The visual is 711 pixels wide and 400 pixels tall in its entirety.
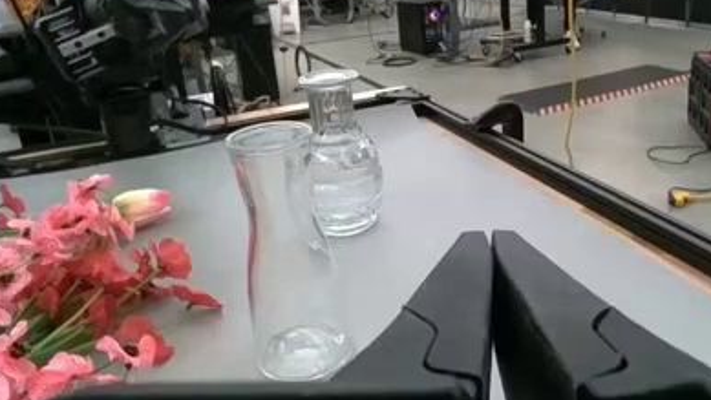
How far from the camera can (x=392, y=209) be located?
21.79 inches

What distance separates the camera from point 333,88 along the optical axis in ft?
1.562

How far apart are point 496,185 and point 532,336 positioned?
1.692ft

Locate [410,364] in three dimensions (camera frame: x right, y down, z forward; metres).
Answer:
(0.006, 0.017, 0.061)

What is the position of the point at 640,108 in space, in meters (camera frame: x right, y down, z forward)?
(1.816, -0.578, 3.551)

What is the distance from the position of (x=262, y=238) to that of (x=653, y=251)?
0.984ft

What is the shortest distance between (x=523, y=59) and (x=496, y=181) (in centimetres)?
479.1

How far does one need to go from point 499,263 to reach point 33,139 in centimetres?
103.4

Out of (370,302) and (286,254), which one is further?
(370,302)

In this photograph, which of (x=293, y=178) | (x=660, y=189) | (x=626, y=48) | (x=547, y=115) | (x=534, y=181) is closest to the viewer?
(x=293, y=178)

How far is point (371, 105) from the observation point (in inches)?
33.93

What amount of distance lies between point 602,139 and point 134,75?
2971 mm

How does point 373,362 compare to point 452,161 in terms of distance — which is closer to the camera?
point 373,362

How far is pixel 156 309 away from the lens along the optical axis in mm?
440

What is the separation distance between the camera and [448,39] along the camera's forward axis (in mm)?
5543

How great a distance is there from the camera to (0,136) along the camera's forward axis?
3.157 feet

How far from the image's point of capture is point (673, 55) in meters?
4.714

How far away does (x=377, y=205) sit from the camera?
0.529 m

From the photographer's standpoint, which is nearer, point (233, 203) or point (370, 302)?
point (370, 302)

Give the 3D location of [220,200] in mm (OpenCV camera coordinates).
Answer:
(-129, -1, 601)

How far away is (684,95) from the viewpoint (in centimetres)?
372.3

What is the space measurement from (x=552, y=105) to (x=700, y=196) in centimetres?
149.9

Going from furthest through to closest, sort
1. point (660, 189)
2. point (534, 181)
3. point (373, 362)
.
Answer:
point (660, 189) → point (534, 181) → point (373, 362)
